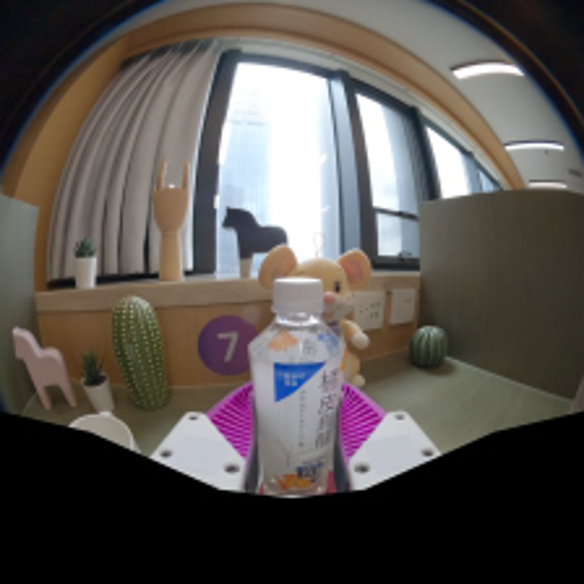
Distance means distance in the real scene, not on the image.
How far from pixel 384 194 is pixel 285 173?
621mm

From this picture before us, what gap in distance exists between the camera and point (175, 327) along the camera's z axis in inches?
14.32

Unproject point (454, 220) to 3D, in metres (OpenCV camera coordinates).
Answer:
(0.382, -0.168, 0.417)

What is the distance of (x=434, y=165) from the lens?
1.25 metres

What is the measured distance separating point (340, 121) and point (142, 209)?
119.3cm

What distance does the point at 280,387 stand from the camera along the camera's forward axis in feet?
0.34

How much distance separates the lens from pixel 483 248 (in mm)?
352

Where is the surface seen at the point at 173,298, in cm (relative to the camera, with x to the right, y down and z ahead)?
(-20.6, 1.2, 35.6)

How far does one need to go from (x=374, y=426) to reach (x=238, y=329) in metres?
0.34

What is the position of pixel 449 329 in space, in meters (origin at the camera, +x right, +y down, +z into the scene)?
(0.386, 0.095, 0.458)

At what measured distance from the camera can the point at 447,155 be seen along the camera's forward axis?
4.839 ft

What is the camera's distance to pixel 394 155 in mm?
1253

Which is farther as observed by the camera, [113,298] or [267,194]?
[267,194]

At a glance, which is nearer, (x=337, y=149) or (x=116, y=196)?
(x=116, y=196)

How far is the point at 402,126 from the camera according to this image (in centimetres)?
128.1

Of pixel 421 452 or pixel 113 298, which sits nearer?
pixel 421 452

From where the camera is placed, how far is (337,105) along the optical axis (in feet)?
3.43

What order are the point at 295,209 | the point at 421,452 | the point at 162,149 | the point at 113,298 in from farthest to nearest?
the point at 295,209
the point at 162,149
the point at 113,298
the point at 421,452

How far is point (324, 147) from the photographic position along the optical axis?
1116 mm

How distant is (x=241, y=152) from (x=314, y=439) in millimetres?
1145

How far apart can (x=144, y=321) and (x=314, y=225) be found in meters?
1.00

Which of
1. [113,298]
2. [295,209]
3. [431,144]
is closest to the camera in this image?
[113,298]

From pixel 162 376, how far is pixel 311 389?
0.31 meters
